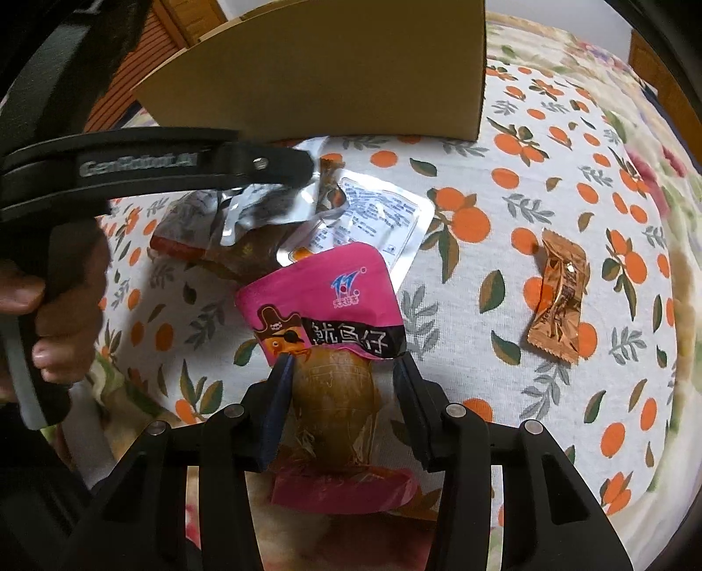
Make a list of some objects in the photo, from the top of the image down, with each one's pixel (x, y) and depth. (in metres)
1. silver snack package: [259, 205]; 0.141 m
2. silver snack package: [387, 217]; 0.149 m
3. brown candy wrapper: [553, 329]; 0.104 m

